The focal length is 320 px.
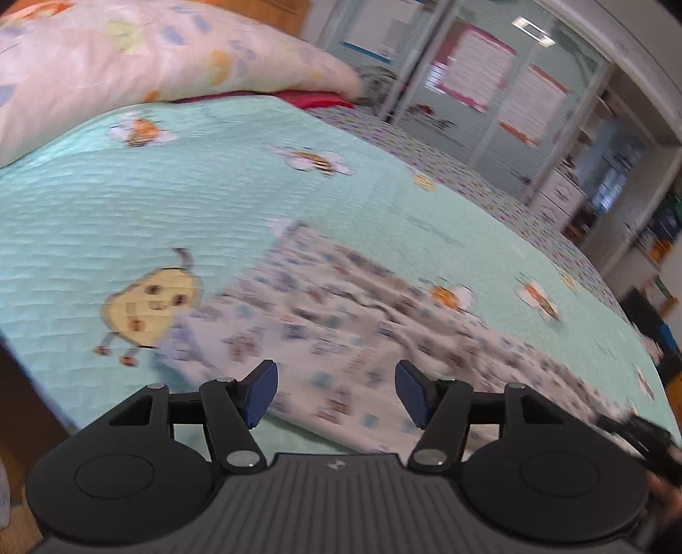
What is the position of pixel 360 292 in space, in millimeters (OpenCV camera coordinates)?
(27, 3, 341)

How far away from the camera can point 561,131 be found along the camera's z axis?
5.942 feet

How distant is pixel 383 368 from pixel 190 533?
0.749 feet

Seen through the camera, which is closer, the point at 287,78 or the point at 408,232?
the point at 408,232

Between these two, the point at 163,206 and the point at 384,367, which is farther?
the point at 163,206

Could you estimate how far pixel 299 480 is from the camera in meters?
0.05

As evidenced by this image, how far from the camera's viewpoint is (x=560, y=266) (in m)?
0.93

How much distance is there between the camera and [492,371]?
332 millimetres

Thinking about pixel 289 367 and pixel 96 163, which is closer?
pixel 289 367

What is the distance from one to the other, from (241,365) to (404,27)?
2.60 metres

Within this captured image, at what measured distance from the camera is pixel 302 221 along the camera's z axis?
16.36 inches

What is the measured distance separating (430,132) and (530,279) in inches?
77.25

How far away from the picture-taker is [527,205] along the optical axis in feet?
7.29

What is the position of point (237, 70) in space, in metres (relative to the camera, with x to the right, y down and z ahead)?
(-0.222, -0.491, 0.565)

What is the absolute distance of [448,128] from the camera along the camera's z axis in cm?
211.5

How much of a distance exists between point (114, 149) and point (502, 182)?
102.69 inches

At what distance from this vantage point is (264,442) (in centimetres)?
19.3
